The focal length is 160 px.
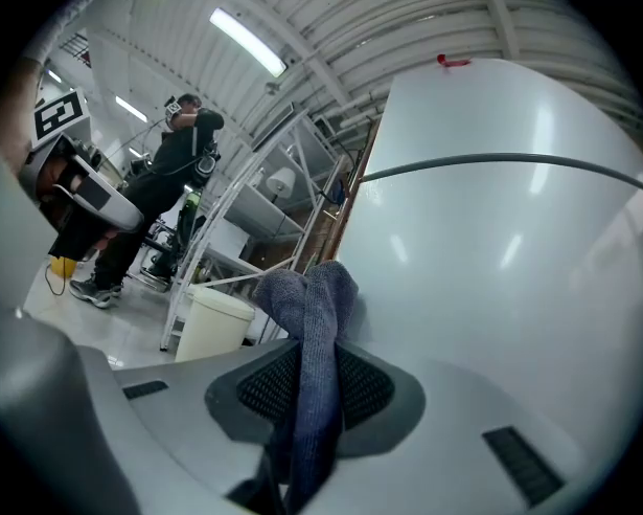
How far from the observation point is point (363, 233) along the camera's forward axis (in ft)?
0.498

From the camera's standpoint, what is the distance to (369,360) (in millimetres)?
71

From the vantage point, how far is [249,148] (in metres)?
2.488

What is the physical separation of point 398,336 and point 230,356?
101 millimetres

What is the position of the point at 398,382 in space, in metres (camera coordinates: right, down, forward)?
(0.032, 0.052, 0.051)

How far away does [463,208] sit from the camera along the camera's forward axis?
98 mm

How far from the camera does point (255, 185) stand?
3.244ft

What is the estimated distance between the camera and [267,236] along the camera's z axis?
151.8 cm

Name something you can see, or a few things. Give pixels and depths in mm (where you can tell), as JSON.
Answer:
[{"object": "fridge wall", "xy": [486, 250]}, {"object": "cloth", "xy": [315, 304], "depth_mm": 101}]

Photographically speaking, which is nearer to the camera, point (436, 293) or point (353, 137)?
point (436, 293)

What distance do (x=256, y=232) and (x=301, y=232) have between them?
636 millimetres

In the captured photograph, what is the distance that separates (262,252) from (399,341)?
69.07 inches

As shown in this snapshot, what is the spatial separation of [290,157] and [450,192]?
1.229m

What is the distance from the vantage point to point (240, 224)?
1.458 meters

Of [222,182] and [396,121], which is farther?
[222,182]

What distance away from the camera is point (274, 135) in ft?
6.868

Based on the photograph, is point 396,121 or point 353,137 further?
point 353,137

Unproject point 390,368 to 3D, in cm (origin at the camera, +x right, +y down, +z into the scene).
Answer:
(3.3, 5.2, 6.2)
